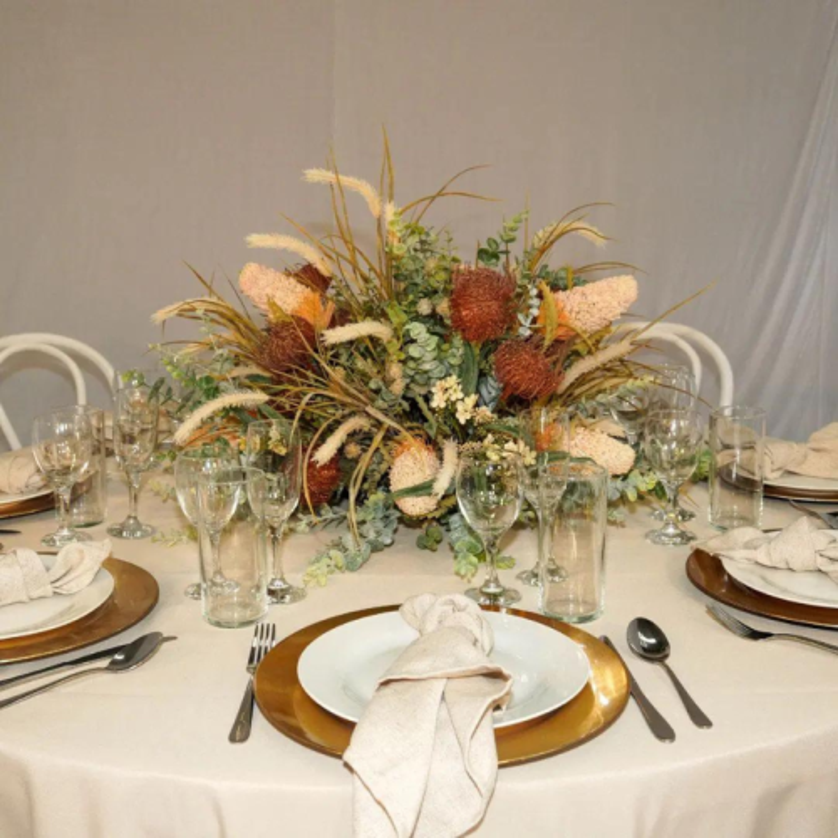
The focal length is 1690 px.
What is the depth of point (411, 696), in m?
1.392
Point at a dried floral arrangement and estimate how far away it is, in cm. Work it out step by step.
Position in the image: (406, 362)
Edge pixels: (175, 377), (642, 342)
Size in pixels = √((642 - 175)² + (377 - 342)²) = 468 px
True size ≈ 54.0 cm
Distance from the camera = focal length · true size / size in pixels = 1690 · 54.0 / 468 = 195.0 cm
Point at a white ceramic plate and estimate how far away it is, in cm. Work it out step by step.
Position in the image: (387, 636)
Edge pixels: (300, 662), (589, 666)
Size in pixels = √((589 - 300)² + (666 - 662)²) = 289 px
True size ≈ 26.2 cm
Distance from the camera = focal length · true size / size in pixels = 1690 · 26.2 / 289 = 153.2 cm
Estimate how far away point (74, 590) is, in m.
1.718
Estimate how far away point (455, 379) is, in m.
1.869
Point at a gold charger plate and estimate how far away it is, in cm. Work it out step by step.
Position in the image: (510, 739)
Edge pixels: (255, 693), (624, 703)
Size in pixels = √((624 - 255)² + (703 - 693)²) = 369 px
True size ≈ 31.6 cm
Distance from the camera = focal length · true size / size in pixels = 1690 · 31.6 / 369 = 144.7 cm
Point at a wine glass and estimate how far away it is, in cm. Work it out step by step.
Position in the image: (275, 493)
Edge pixels: (270, 419), (282, 604)
Size in pixels = √((282 - 270)² + (604 - 419)²) = 185 px
True size ≈ 19.5 cm
Distance from the camera = focal length · true size / size in pixels = 1690 · 19.5 / 185 = 178.1 cm
